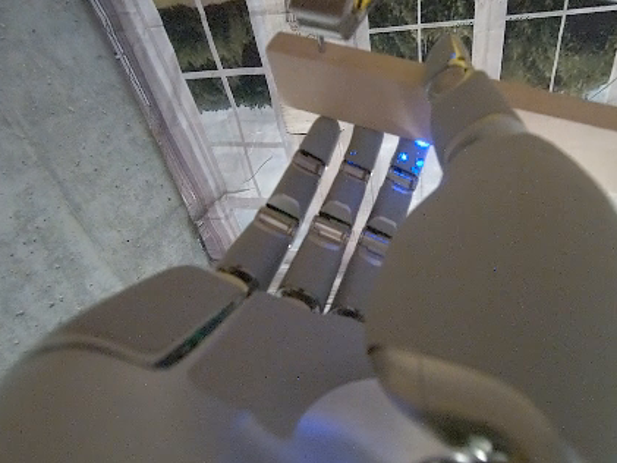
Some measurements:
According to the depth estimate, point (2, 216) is 596 mm from the camera.
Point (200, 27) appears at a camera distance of 592 mm.
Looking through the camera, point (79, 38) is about 683 mm away.
